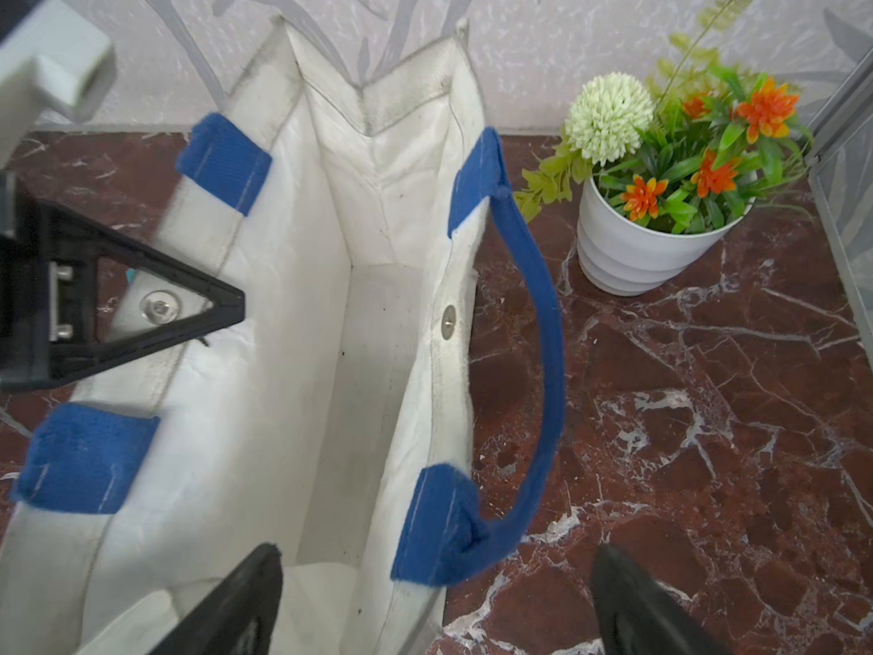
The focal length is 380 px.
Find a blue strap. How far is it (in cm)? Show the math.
Position in the image: (220, 159)
Endpoints: (207, 190), (244, 134)
Size in pixels = sqrt((244 - 207)^2 + (190 - 134)^2) = 67 px
Physical size: about 3.7 cm
Depth = focal length * physical size / size in pixels = 380 * 3.7 / 67 = 21.0 cm
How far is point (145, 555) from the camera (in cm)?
16.7
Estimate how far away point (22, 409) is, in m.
0.416
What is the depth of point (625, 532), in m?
0.322
